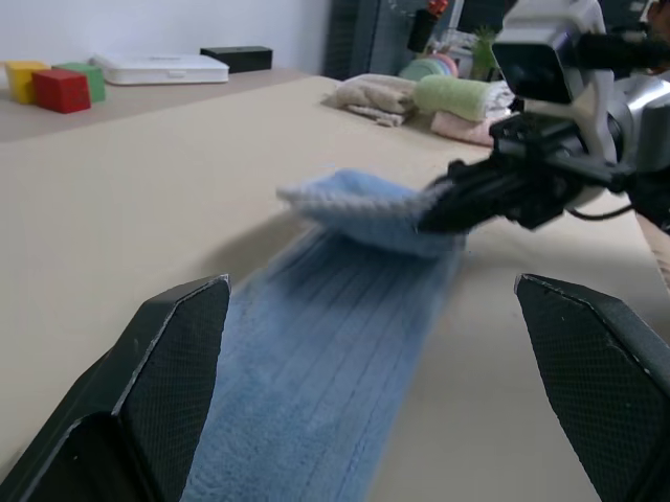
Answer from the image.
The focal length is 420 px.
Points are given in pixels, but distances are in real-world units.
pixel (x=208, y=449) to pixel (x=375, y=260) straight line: 0.163 meters.
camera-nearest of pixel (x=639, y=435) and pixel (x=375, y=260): Pixel (x=639, y=435).
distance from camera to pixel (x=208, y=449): 0.154 meters.
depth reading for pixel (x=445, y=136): 0.636 meters.
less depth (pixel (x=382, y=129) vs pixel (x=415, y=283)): Pixel (x=415, y=283).
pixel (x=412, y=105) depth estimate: 0.667 meters.
